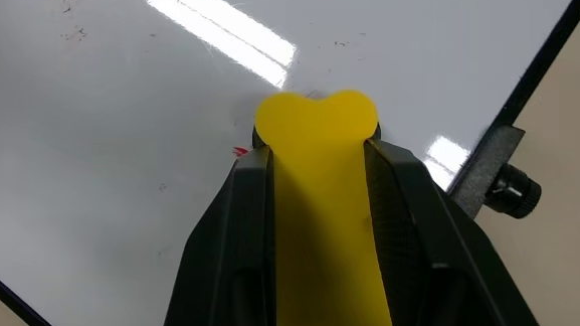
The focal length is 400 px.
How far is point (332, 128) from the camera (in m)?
0.102
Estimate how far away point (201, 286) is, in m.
0.061
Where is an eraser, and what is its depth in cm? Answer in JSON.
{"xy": [318, 183], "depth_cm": 10.0}
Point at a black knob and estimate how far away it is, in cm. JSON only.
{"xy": [511, 189], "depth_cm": 11.5}
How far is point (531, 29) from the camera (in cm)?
11.9
